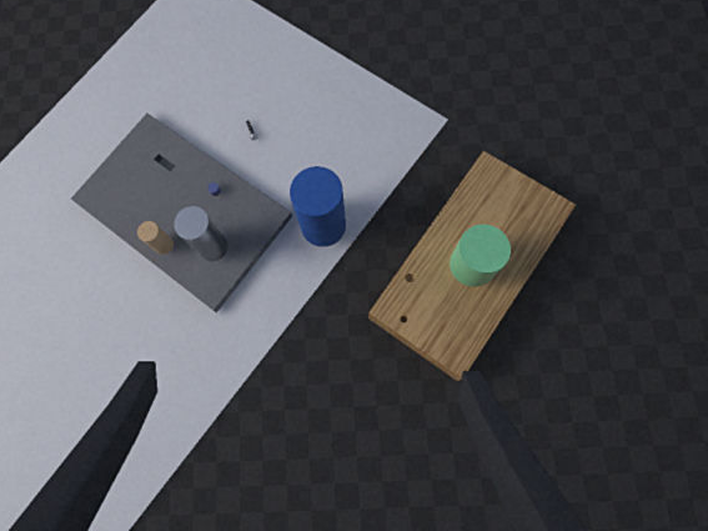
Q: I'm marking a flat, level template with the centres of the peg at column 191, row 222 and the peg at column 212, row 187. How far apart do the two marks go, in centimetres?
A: 5
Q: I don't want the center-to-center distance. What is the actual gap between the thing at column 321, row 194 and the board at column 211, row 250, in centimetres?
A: 1
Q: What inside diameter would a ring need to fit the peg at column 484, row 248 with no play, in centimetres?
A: 4
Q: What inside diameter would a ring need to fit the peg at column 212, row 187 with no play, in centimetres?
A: 1
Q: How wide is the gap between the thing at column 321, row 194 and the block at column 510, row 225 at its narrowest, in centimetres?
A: 6
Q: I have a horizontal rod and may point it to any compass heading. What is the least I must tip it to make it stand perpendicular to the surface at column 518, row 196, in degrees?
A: 90
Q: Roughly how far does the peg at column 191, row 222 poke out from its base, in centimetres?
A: 6
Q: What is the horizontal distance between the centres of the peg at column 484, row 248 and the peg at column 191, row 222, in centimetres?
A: 21
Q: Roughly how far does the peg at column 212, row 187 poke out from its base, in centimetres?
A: 1
